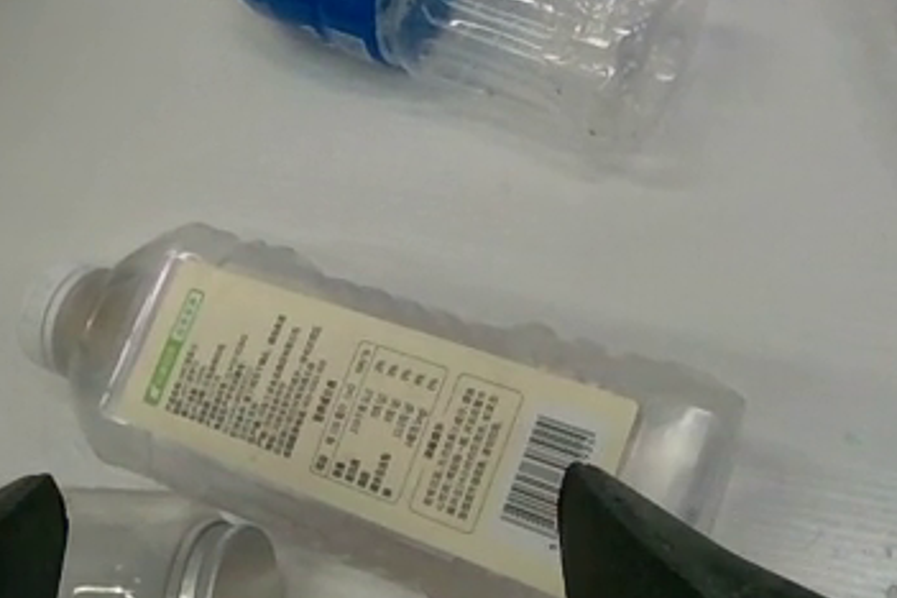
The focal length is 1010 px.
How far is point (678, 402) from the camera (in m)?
0.245
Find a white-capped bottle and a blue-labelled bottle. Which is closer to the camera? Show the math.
White-capped bottle: at (376, 425), depth ≈ 26.5 cm
Blue-labelled bottle: at (553, 16), depth ≈ 31.4 cm
Depths: 26.5 < 31.4
Closer to the camera: white-capped bottle
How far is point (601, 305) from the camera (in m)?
0.336
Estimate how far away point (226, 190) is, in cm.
39.7
